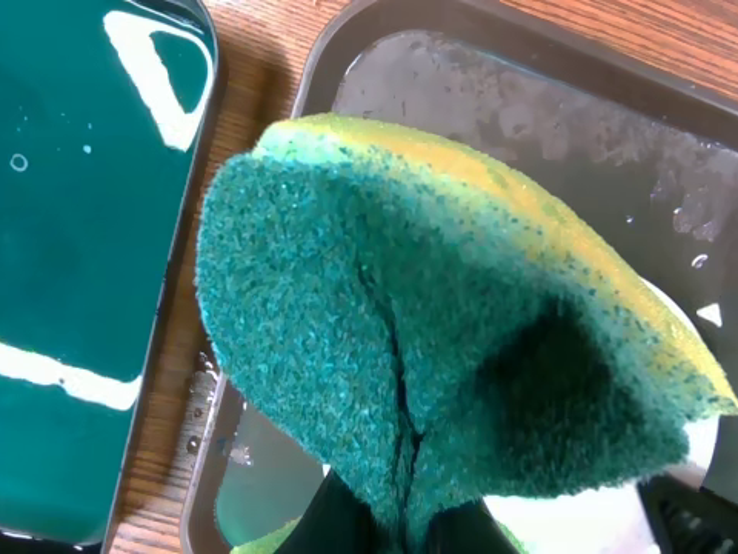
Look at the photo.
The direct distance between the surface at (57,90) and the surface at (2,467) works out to 178 mm.
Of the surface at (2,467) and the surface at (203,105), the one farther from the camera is the surface at (2,467).
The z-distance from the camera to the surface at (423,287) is 67 mm.
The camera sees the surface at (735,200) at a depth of 218 mm.
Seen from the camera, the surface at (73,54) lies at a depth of 204 mm.
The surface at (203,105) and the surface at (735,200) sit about 239 mm from each other.
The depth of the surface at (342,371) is 72 mm.
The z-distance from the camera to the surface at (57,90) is 207 mm.
